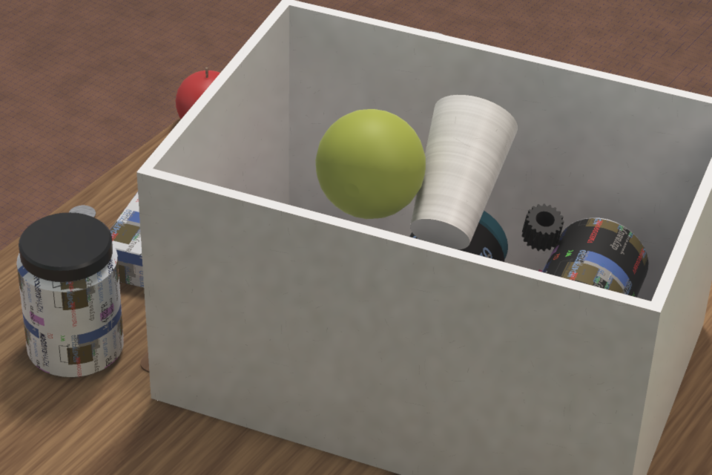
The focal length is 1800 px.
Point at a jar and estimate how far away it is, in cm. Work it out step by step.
Location: (70, 295)
Opposite edges: (61, 213), (80, 376)
Apparent size = √((80 − 61)² + (376 − 213)²) = 164 px
Actual size ≈ 13.0 cm
Distance from the camera = focal length × actual size ÷ apparent size = 1800 × 13.0 ÷ 164 = 142.7 cm
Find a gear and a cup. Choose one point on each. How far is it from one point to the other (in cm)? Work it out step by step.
Gear: pixel (542, 227), depth ≈ 138.1 cm
Cup: pixel (460, 168), depth ≈ 132.5 cm
Offset across the image ≈ 7.9 cm
Depth offset = 138.1 − 132.5 = 5.6 cm
Total distance = √(offset across the image² + depth offset²) = √(7.9² + 5.6²) = 9.7 cm
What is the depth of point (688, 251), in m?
1.237
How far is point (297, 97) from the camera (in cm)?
150.6
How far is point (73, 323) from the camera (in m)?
1.385
